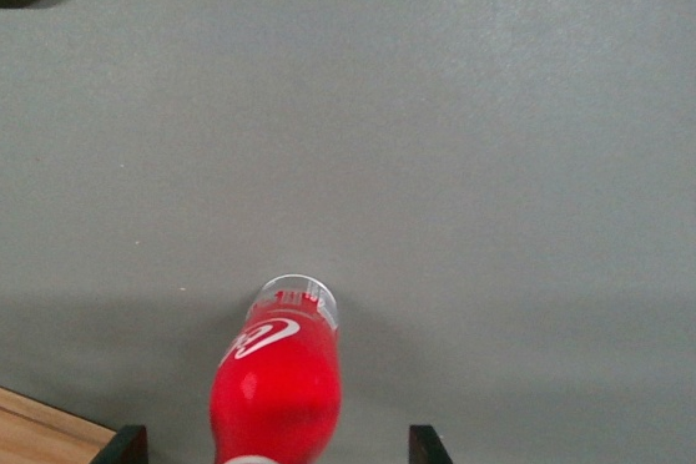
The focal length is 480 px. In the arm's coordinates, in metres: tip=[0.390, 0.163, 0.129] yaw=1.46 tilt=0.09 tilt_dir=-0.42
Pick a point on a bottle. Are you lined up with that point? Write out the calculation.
Bottle: pixel (278, 391)
Spot straight below the gripper: (272, 437)
Gap right in the image ≈ 0.002 m
Gap up in the image ≈ 0.012 m
Image right, in the arm's axes = (cos(yaw), sin(yaw)) = (cos(1.46), sin(1.46)) = (0.111, 0.994)
Image up, in the arm's axes = (-sin(yaw), cos(yaw)) = (-0.994, 0.111)
Move = gap right · image right + gap up · image up = 0.002 · (0.111, 0.994) + 0.012 · (-0.994, 0.111) = (-0.012, 0.003) m
Target = tip + move = (0.390, 0.163) + (-0.012, 0.003) = (0.378, 0.166) m
Distance to move = √((-0.012)² + 0.003²) = 0.012 m
Lined up (within 0.02 m)? 0.012 < 0.02, so yes
